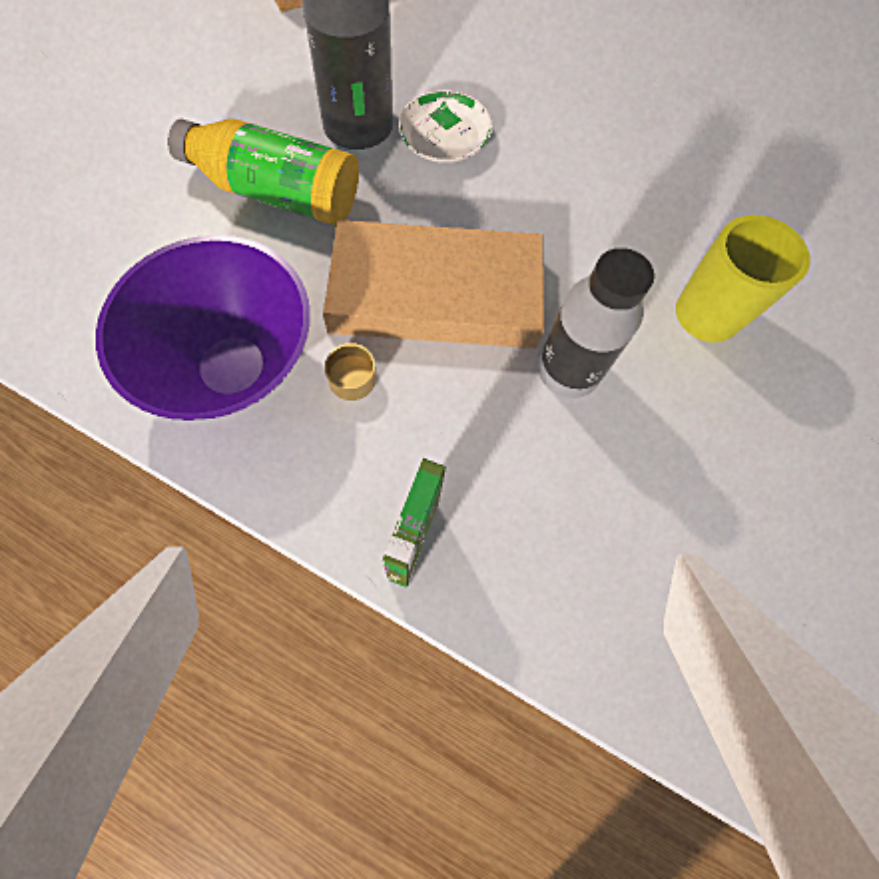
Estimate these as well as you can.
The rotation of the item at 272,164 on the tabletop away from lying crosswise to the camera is 20°.
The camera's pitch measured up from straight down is 19°.
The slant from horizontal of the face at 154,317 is 57°.
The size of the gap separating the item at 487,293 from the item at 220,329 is 0.9 inches.
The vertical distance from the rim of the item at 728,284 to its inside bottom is 2.7 inches.
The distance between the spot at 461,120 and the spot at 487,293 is 7.3 inches.
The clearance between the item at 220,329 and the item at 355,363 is 0.9 inches.
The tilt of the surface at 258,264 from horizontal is 63°.
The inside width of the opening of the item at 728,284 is 1.8 inches.
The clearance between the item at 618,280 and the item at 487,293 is 0.2 inches.
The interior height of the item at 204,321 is 2.3 inches.
